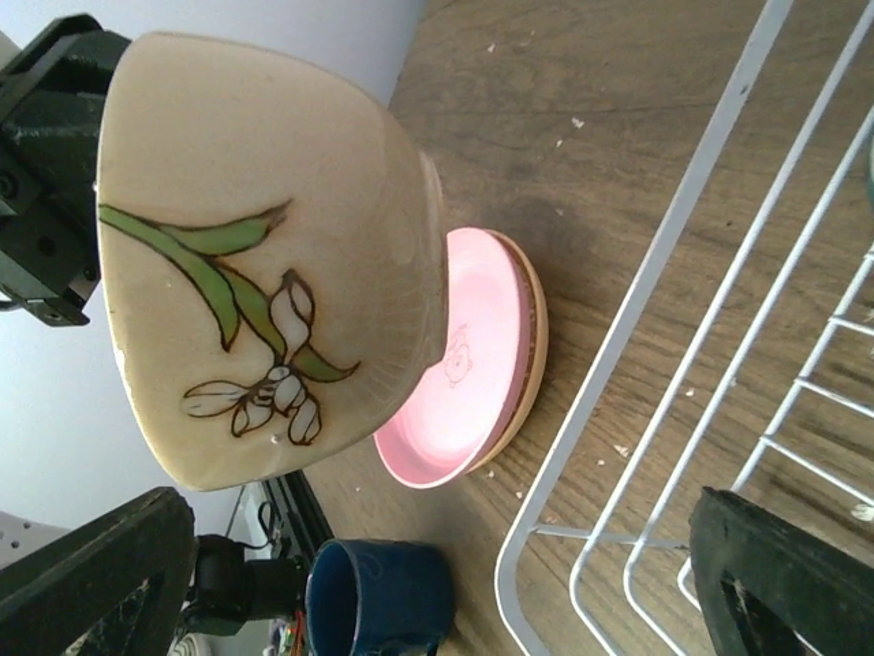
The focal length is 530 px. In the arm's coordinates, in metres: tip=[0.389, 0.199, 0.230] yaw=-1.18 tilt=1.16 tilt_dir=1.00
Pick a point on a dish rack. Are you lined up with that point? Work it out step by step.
Dish rack: at (632, 306)
Where the gripper would land, going straight down: (869, 547)
Gap right in the image ≈ -0.016 m
Gap up in the image ≈ 0.078 m
Image right, in the arm's axes = (cos(yaw), sin(yaw)) = (cos(-1.18), sin(-1.18)) = (0.381, -0.925)
Image up, in the arm's axes = (-sin(yaw), cos(yaw)) = (0.925, 0.381)
Move = gap right × image right + gap up × image up = -0.016 × (0.381, -0.925) + 0.078 × (0.925, 0.381) = (0.066, 0.045) m
Goal = tip + move = (0.389, 0.199) + (0.066, 0.045) = (0.455, 0.244) m
Length of the move = √(0.066² + 0.045²) = 0.080 m
Lined up (within 0.02 m)? 0.080 ≥ 0.02, so no
